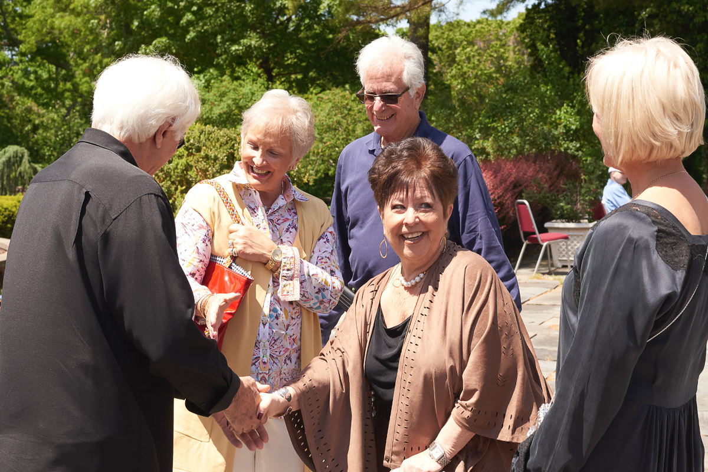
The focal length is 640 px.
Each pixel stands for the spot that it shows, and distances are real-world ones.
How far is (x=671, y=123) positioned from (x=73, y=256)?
5.22 feet

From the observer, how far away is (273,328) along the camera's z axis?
9.08 feet

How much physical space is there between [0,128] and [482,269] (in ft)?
98.5

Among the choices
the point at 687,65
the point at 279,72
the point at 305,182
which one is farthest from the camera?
the point at 279,72

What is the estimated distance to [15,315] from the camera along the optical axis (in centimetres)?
176

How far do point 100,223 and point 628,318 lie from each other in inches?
54.4

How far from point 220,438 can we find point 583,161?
1279 cm

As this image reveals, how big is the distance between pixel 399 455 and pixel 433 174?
1006mm

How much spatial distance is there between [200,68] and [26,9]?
12.7m

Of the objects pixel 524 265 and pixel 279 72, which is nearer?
pixel 524 265

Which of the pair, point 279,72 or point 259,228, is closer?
point 259,228

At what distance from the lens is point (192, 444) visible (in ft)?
8.82

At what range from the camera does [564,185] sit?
12586mm

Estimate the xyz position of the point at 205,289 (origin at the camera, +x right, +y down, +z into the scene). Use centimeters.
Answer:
(-60, 22, 257)

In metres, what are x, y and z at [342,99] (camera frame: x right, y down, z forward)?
(-0.22, -2.62, 12.23)

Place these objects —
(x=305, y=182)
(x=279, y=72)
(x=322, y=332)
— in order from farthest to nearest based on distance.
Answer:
(x=279, y=72) > (x=305, y=182) > (x=322, y=332)

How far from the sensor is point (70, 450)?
174 cm

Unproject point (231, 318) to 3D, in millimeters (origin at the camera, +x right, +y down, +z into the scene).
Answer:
(-507, 341, 2645)

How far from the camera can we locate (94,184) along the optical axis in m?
1.79

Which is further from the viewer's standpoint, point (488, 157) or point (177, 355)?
point (488, 157)

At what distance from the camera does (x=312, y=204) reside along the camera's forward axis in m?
3.08

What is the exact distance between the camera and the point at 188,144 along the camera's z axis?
30.8 feet

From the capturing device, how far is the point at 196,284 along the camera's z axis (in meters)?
2.58
